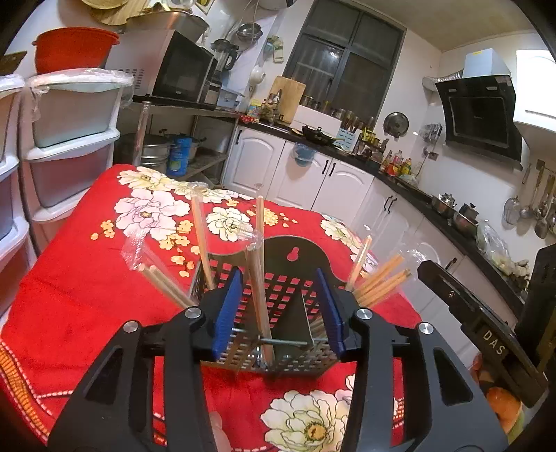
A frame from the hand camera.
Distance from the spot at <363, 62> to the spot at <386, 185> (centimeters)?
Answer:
Measured point to point, the spot at <386, 185> and the spot at <363, 62> are 157.0 cm apart.
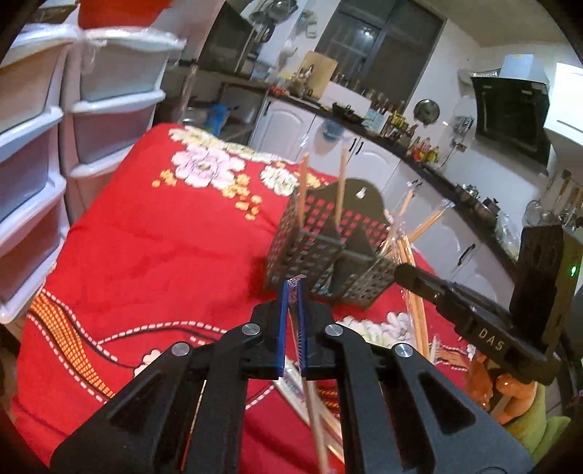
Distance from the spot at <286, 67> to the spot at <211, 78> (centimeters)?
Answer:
Measured point to point, the spot at <211, 78> and the spot at <286, 67> are 155.4 cm apart.
